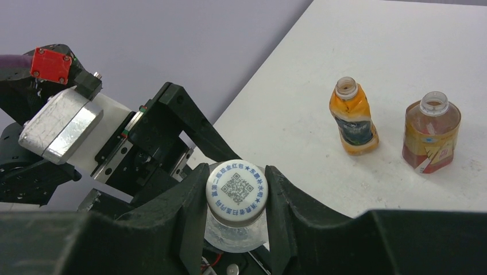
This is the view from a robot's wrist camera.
Q: Would you say the white cap @ 237,189 is wider than 50 mm? Format: JSON
A: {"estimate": false}
Q: Pick the farther one: the white cap @ 237,189 or the orange bottle @ 349,104. Format: JSON
A: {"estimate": "orange bottle"}
